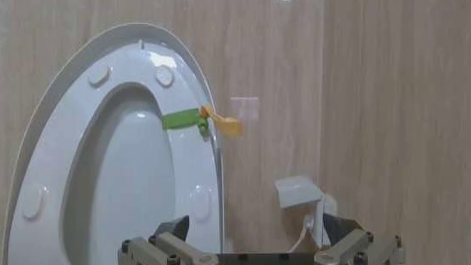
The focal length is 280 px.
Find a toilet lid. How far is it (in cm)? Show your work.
Pixel: (101, 173)
Endpoints: (14, 174), (222, 183)
Size in pixels = sqrt((222 - 14)**2 + (183 - 174)**2) = 208 px
Actual size ~ 39.5 cm
Depth = focal length * actual size / size in pixels = 280 * 39.5 / 208 = 53.2 cm
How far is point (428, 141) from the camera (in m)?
0.411
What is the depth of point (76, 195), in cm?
53.2
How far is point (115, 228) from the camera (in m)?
0.556
